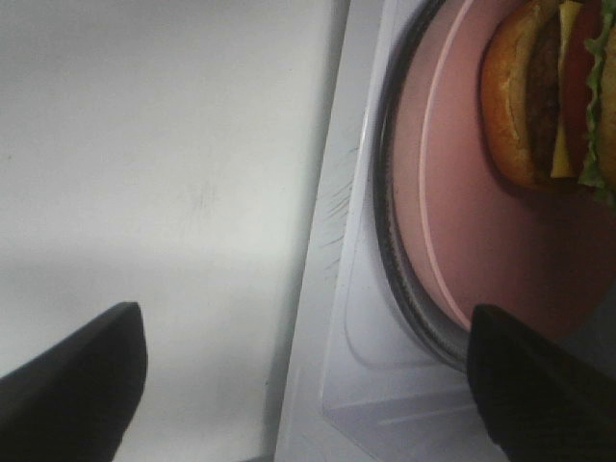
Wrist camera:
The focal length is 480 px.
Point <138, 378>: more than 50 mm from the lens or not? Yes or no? yes
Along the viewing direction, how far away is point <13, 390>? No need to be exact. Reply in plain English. 77 mm from the camera.
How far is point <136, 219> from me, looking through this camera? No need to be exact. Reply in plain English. Maybe 217 mm.
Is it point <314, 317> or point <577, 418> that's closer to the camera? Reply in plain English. Closer: point <577, 418>
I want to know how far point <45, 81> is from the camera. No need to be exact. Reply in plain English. It's 192 mm away.
